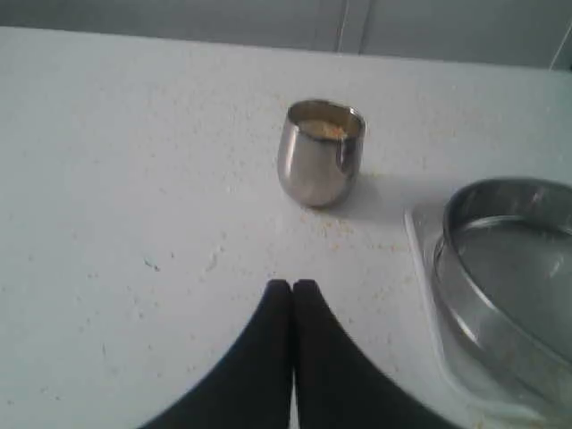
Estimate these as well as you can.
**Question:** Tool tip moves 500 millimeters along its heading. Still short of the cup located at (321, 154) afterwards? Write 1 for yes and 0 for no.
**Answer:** 0

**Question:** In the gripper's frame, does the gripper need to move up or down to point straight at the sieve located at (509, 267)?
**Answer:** Move down.

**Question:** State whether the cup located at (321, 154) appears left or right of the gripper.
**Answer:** Should be right.

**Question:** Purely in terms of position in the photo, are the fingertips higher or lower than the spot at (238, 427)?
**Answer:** In the photo, the fingertips appear higher than the spot at (238, 427).

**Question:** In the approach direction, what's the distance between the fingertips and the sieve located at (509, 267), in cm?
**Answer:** 20.3 centimeters from the fingertips.

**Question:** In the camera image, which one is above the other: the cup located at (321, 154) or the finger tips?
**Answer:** The cup located at (321, 154) appears above the finger tips in the camera image.

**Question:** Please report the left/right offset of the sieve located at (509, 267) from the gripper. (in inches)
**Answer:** 6.8 inches right, roughly.

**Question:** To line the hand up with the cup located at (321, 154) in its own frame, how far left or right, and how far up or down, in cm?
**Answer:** Move 2.7 centimeters right and 2.1 centimeters down.

